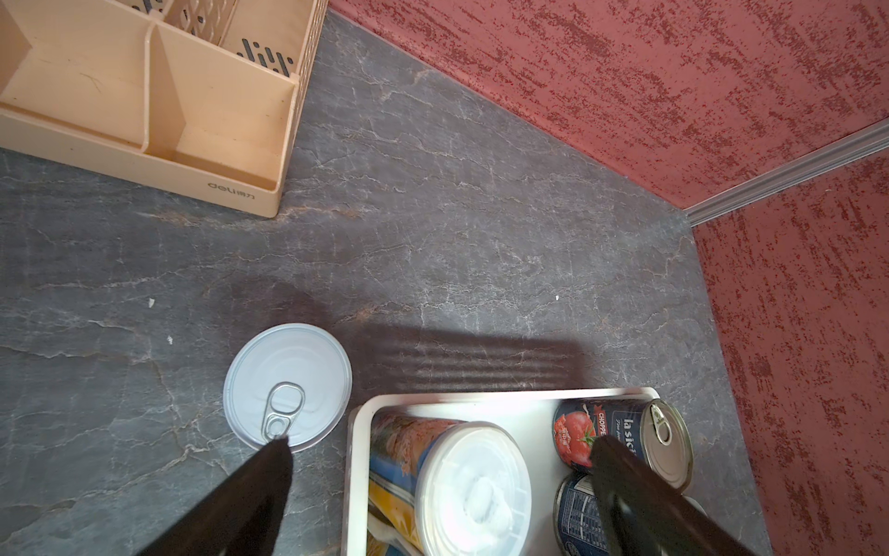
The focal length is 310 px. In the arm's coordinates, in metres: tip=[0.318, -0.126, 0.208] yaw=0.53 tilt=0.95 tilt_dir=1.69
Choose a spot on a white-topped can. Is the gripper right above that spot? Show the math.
White-topped can: at (286, 388)
Going straight down, the gripper lands at: (349, 429)
Error right in the picture ≈ -0.037 m
Error up in the picture ≈ 0.023 m
Picture right, in the arm's axes = (cos(yaw), sin(yaw)) = (cos(0.53), sin(0.53)) = (0.863, 0.506)
Picture up, in the arm's axes = (-sin(yaw), cos(yaw)) = (-0.506, 0.863)
Move = error right × picture right + error up × picture up = -0.037 × (0.863, 0.506) + 0.023 × (-0.506, 0.863) = (-0.044, 0.001) m
Goal = tip + move = (0.318, -0.126) + (-0.044, 0.001) = (0.274, -0.125) m
Length of the move = √((-0.044)² + 0.001²) = 0.044 m
Lined up (within 0.02 m)? 0.044 ≥ 0.02, so no
